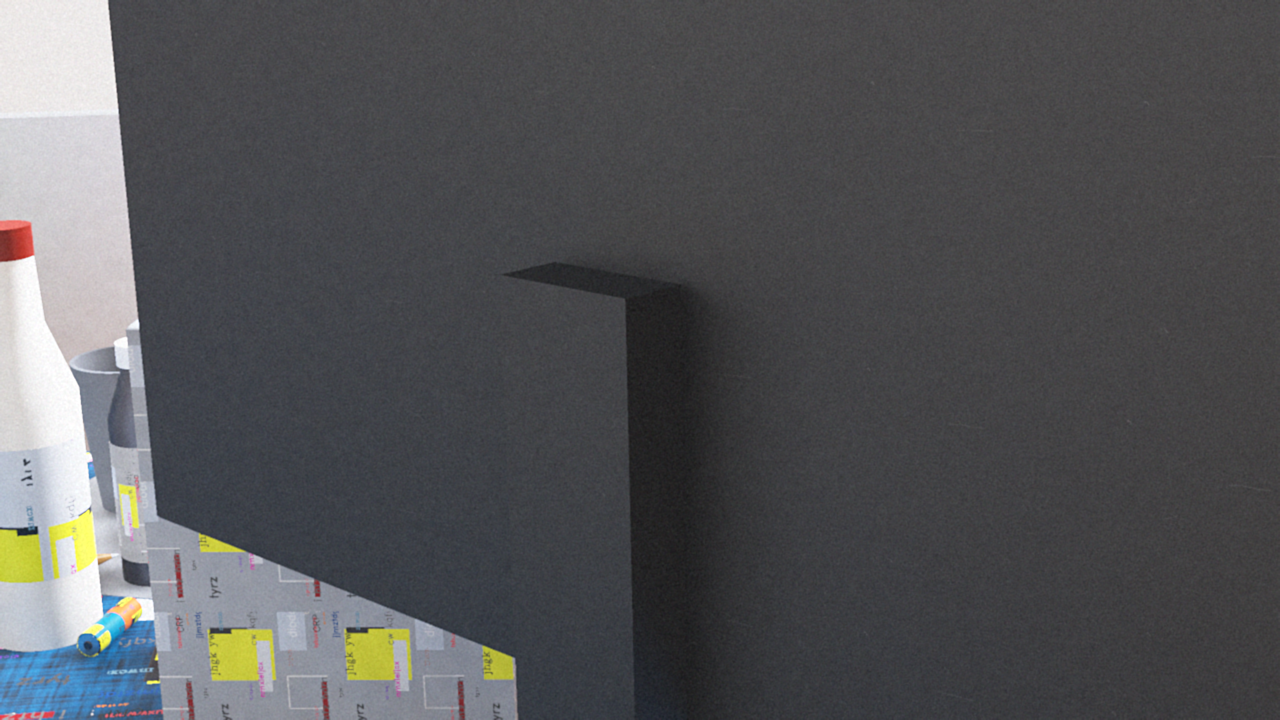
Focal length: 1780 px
Which is the closer of the two, the battery at (x=109, y=627) or the spot at pixel (x=1085, y=353)?
The spot at pixel (x=1085, y=353), it seems.
From the camera's point of view, is the spot at pixel (x=94, y=514) more than 3000 mm away? Yes or no?
No
What's the range from the camera to the spot at pixel (x=1093, y=268), in millimeters?
I'd estimate 450 mm.
Give the depth of the spot at pixel (x=143, y=610) relative to the camera. Give it in millimeters.
1025 mm or so.
How far is the spot at pixel (x=759, y=478) from me, looking through this camera, in millimeters?
542 mm.
Would you say the spot at pixel (x=302, y=579) lies more than 2000 mm from where the camera is? Yes or no?
No
